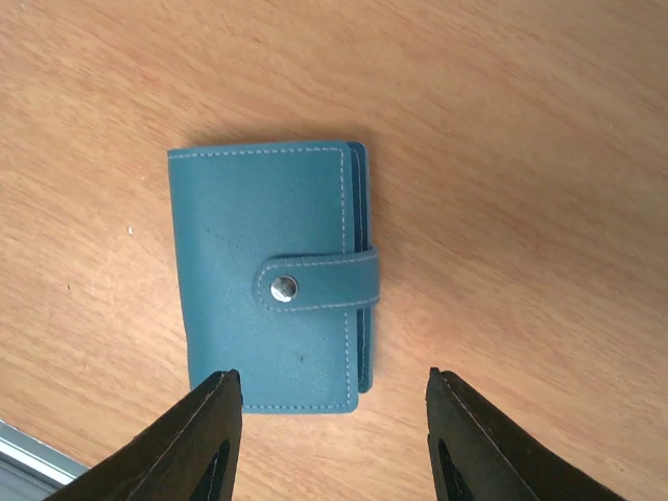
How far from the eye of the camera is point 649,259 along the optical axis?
0.557ft

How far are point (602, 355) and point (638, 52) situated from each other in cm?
12.4

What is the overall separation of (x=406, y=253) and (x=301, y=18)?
104 millimetres

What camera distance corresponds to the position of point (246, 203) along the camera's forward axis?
0.493 ft

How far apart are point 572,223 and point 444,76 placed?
81 mm

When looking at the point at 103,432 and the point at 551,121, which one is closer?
the point at 551,121

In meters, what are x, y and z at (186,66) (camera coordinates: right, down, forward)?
(-0.059, -0.074, 0.167)

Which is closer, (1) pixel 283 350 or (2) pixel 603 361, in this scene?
(1) pixel 283 350

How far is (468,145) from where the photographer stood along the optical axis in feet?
0.547

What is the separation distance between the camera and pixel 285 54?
16.5 centimetres

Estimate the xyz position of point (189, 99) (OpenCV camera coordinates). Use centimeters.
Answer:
(-5.9, -6.1, 16.9)

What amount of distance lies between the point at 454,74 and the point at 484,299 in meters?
0.093

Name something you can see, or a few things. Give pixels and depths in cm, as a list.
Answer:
- wooden table (522, 158): 16.6 cm
- flat blue-teal leather-look card holder (272, 277): 15.0 cm

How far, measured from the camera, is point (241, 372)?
6.23 inches

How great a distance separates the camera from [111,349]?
18.4 cm

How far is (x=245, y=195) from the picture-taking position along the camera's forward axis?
150 mm

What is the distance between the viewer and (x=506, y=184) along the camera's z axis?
16.8cm

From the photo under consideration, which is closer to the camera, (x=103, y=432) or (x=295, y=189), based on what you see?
(x=295, y=189)
